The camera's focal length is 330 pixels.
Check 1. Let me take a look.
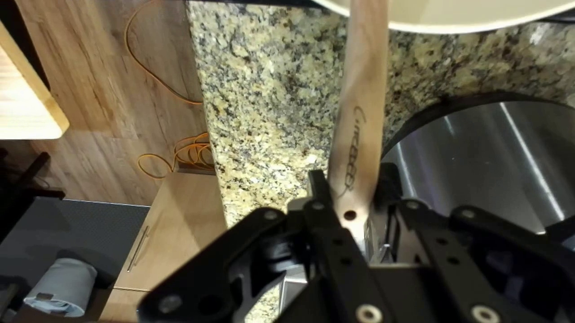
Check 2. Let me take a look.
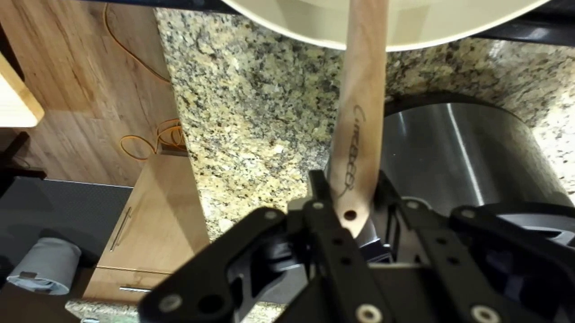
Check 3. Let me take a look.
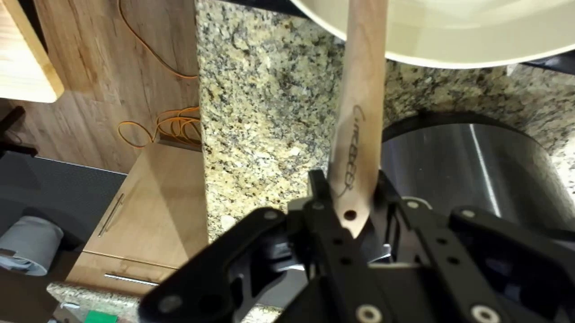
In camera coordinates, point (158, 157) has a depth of 164.7 cm.
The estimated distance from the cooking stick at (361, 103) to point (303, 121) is 27.6 cm.
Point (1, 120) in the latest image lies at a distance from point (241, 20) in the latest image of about 204.1 cm.
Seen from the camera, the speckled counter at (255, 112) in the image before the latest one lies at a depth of 41.5 cm.
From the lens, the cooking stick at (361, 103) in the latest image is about 14.5 cm away.
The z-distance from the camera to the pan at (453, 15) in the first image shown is 17.8 cm.
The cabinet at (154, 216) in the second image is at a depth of 145.7 cm.
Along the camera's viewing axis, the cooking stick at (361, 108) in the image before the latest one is 14.6 cm out.
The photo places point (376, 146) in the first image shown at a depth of 14.8 cm.
